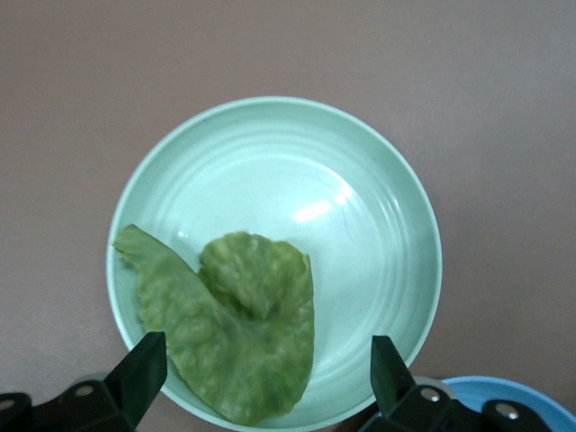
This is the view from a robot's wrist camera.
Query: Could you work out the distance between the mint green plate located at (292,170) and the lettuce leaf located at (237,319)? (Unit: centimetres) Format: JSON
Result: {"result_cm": 10.8}
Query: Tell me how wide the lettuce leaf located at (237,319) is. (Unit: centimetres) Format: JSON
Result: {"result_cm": 10.4}
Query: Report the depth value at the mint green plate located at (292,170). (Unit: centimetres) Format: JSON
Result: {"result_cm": 24.8}
